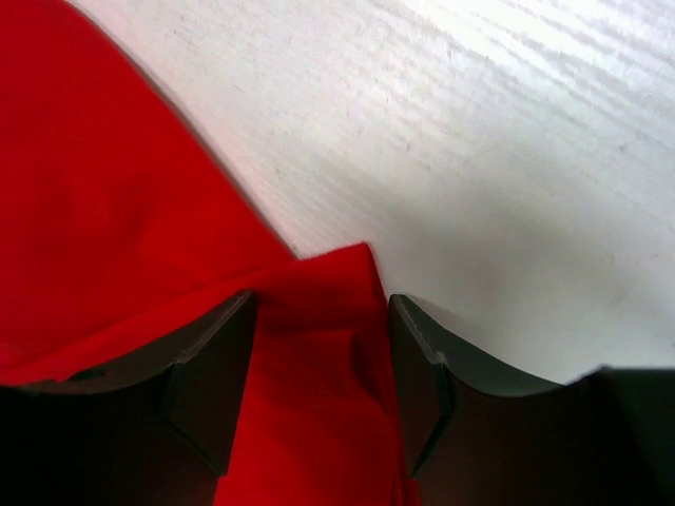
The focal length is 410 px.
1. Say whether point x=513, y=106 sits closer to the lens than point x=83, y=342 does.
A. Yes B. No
A
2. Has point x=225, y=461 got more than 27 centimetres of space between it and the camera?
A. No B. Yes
A
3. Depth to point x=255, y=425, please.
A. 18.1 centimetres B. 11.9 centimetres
A
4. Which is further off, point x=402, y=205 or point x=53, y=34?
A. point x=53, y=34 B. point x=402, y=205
A
